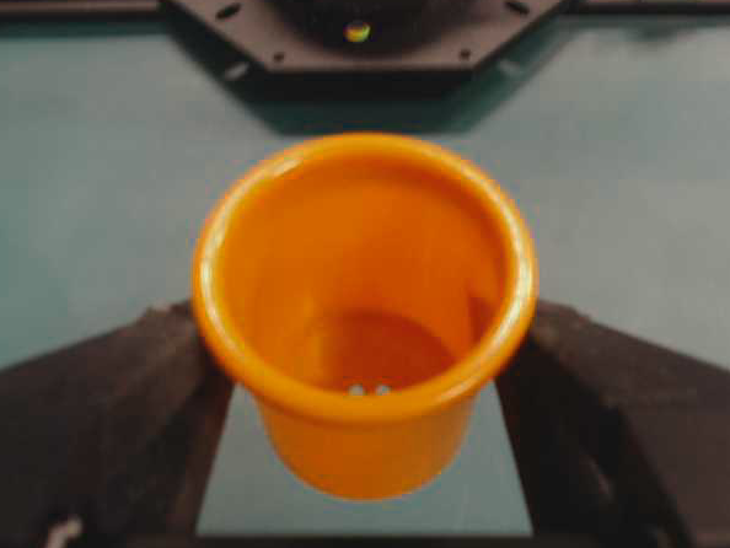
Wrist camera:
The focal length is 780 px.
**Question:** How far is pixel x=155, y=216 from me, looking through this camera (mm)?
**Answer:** 274

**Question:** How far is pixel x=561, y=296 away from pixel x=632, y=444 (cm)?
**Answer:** 16.4

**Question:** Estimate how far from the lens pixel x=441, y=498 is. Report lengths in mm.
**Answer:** 209

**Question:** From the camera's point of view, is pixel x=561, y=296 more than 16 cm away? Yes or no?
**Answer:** yes

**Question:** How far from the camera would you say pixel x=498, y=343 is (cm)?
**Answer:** 11.5

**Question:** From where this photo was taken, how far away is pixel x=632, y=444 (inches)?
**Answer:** 3.5

